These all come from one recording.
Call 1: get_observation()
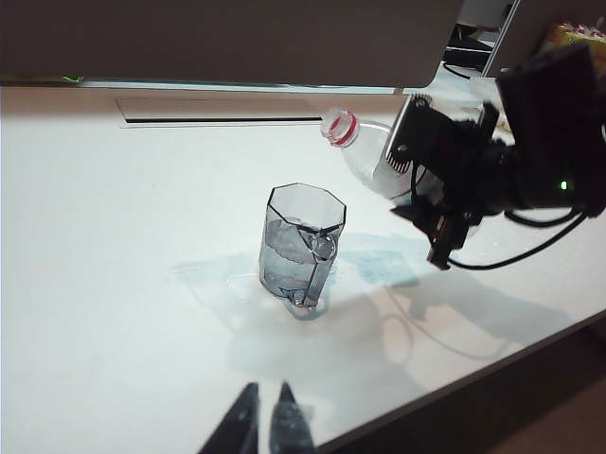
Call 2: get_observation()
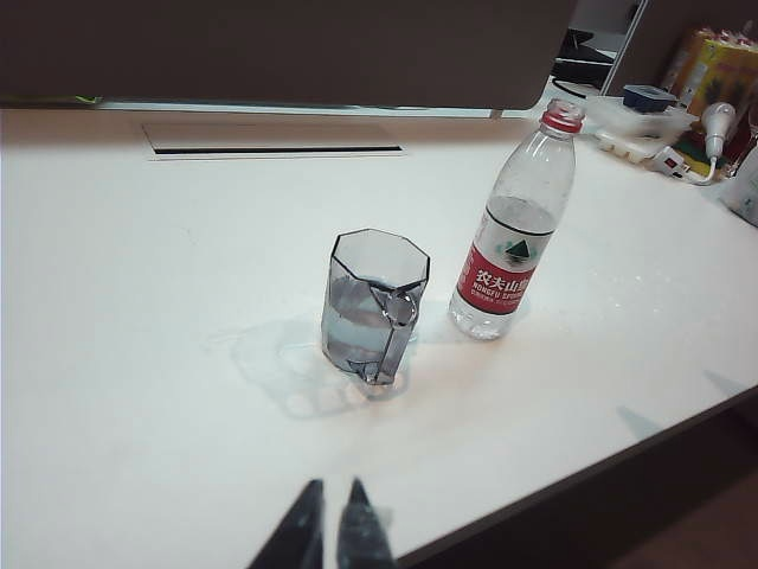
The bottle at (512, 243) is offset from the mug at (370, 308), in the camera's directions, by 12 centimetres right, 5 centimetres up and 6 centimetres forward.
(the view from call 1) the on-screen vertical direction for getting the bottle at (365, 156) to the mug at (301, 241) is down
